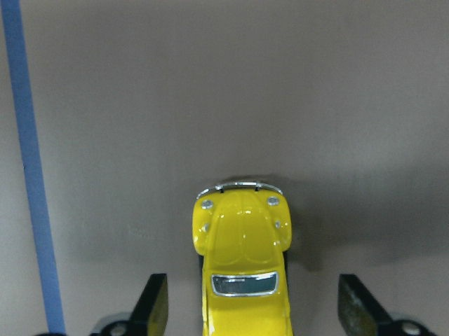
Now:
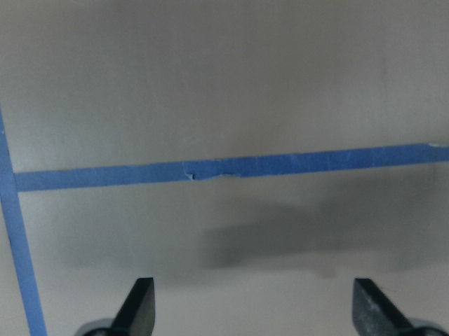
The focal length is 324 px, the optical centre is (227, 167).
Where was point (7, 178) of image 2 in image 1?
out of view
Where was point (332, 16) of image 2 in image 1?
[353, 239]
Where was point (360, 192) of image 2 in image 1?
out of view
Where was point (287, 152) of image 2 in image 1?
out of view
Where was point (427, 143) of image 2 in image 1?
out of view
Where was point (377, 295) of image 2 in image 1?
on the gripper
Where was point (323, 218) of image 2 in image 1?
out of view
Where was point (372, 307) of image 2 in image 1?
on the gripper
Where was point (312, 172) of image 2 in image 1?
out of view
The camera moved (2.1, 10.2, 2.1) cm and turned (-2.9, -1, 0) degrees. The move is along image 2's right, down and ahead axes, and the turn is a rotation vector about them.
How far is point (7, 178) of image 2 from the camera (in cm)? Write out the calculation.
In image 1: out of view, so can't triangulate
Depth by eye ≈ 17.4 cm
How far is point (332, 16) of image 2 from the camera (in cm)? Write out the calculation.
In image 1: (353, 239)
Lens distortion: small
Corrected for the turn = (353, 239) rotated by (2.9, 1, 0) degrees = (358, 222)
Shift in y = 222 − 16 = 206 px
Pixels from centre = 222 − 167 = 55 px
Depth = (focal length × move down − pixels from centre × move ahead) / shift = (324 × 10.2 − 55 × 2.1) / 206 = (3304.8 − 115.5) / 206 = 3189.3 / 206 = 15.5 cm
